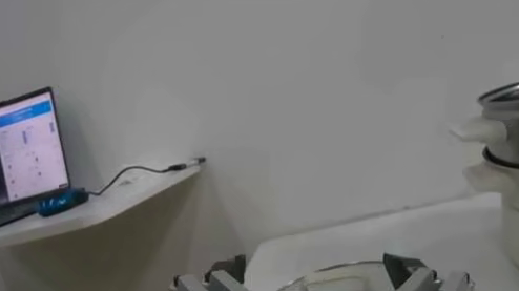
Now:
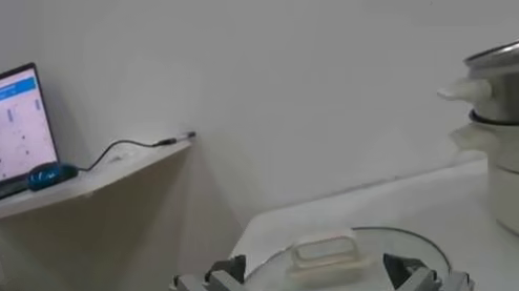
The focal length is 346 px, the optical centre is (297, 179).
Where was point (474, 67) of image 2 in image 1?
[488, 108]
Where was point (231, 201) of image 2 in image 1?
[239, 226]
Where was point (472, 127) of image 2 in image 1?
[486, 167]
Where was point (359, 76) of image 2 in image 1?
[370, 106]
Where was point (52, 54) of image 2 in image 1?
[68, 78]
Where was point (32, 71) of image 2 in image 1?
[48, 95]
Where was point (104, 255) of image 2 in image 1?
[110, 277]
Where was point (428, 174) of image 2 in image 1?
[438, 206]
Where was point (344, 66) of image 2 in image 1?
[355, 96]
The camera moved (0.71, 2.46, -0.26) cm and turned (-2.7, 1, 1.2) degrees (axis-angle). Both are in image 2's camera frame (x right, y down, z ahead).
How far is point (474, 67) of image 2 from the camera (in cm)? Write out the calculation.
In image 1: (488, 108)
Lens distortion: small
With the camera's turn undone = (488, 108) rotated by (2.7, -1, -1.2) degrees = (481, 88)
Parallax in y = 88 − 67 = 21 px
Pixels from centre = 88 − 179 = -91 px
Depth = (focal length × move down − pixels from centre × move ahead) / parallax = (346 × 2.46 − (-91) × (-0.26)) / 21 = (851.16 − 23.66) / 21 = 827.5 / 21 = 39.4 cm
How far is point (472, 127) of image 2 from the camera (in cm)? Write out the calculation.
In image 1: (486, 167)
Lens distortion: small
With the camera's turn undone = (486, 167) rotated by (2.7, -1, -1.2) degrees = (478, 147)
Parallax in y = 147 − 127 = 20 px
Pixels from centre = 147 − 179 = -32 px
Depth = (focal length × move down − pixels from centre × move ahead) / parallax = (346 × 2.46 − (-32) × (-0.26)) / 20 = (851.16 − 8.32) / 20 = 842.84 / 20 = 42.1 cm
